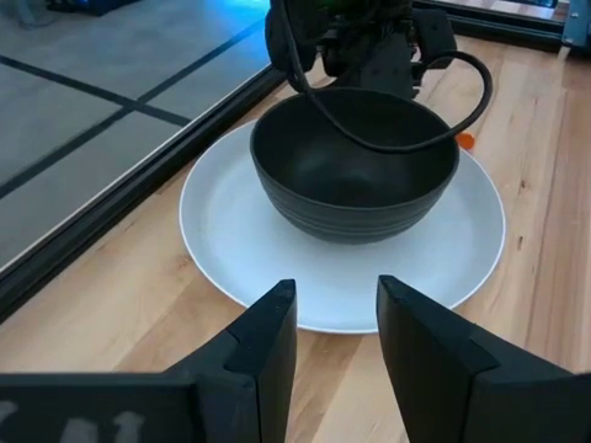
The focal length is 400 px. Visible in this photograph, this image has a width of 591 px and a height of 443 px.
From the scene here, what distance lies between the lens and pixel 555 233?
326mm

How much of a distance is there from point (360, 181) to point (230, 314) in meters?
0.154

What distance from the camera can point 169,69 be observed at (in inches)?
87.15

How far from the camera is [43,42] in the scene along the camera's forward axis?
8.068 ft

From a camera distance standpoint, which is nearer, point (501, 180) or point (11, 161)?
point (501, 180)

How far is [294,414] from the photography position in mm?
229

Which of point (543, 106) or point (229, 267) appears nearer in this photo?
point (229, 267)

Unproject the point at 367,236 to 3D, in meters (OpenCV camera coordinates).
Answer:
(0.050, 0.011, 0.275)

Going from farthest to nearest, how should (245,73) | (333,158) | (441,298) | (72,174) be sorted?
(245,73)
(72,174)
(333,158)
(441,298)

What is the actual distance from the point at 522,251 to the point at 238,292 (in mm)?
224

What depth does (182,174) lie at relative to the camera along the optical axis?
37.4cm

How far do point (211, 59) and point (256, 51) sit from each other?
0.914ft

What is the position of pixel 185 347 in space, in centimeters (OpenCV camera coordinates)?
(-7.1, 8.2, 25.7)

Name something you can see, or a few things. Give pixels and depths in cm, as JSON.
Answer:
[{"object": "plate", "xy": [233, 240], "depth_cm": 31.3}]

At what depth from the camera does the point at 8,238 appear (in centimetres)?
138.0

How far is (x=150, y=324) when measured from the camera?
0.269 m

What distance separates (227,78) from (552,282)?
210.4cm

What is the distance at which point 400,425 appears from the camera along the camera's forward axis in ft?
0.738
